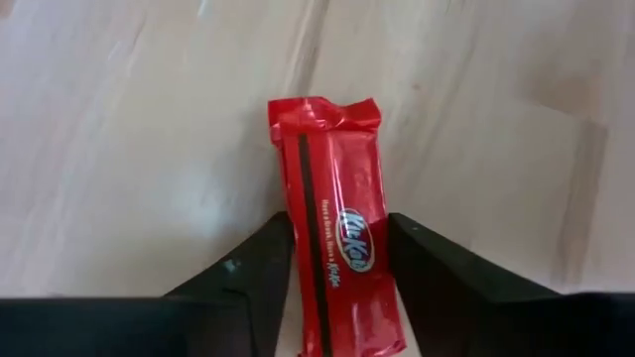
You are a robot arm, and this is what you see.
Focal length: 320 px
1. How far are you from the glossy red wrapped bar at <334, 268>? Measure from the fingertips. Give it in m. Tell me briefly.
The glossy red wrapped bar at <334, 268> is located 0.021 m from the end effector's fingertips.
